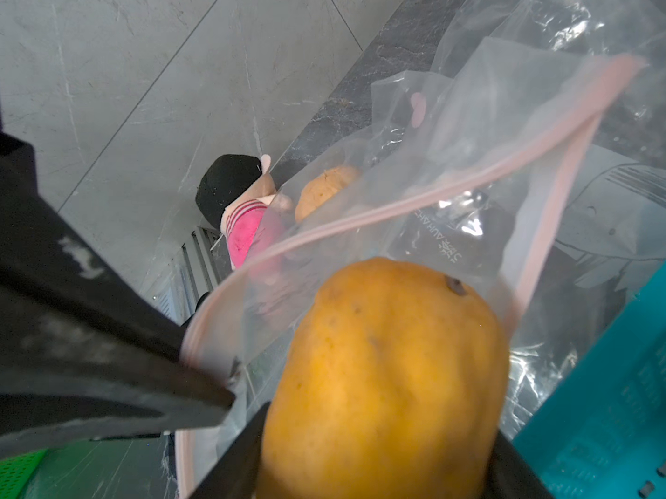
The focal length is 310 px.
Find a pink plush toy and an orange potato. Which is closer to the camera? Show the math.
Pink plush toy: at (244, 229), depth ≈ 37.7 cm
Orange potato: at (381, 382), depth ≈ 6.3 cm
Compare the depths: 6.3 < 37.7
Closer: orange potato
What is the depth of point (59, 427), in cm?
7.9
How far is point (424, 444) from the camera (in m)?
0.06
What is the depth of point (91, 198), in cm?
47.6
